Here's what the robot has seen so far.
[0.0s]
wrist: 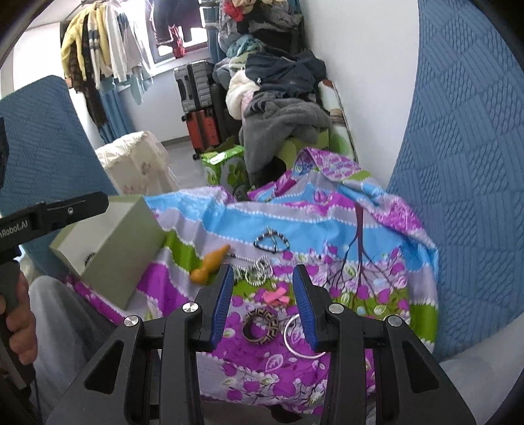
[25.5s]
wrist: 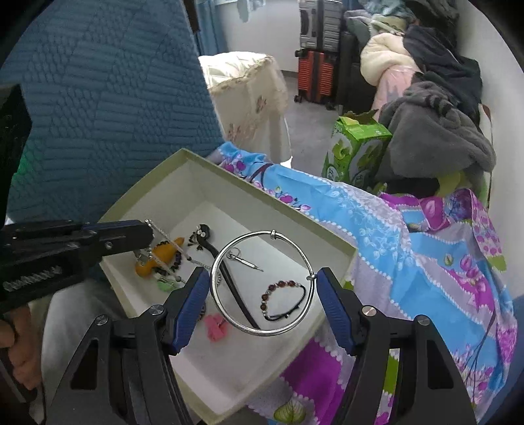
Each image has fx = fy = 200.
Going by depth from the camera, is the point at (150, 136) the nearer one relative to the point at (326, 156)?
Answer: Yes.
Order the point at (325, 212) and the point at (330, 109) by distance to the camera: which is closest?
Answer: The point at (325, 212).
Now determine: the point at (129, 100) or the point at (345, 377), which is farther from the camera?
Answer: The point at (129, 100).
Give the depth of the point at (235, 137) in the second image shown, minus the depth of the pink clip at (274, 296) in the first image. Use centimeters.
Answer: 19.9 centimeters.
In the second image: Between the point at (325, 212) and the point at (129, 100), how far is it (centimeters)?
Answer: 30.9 centimeters.
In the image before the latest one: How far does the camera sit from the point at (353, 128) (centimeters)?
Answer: 65.4 centimeters.
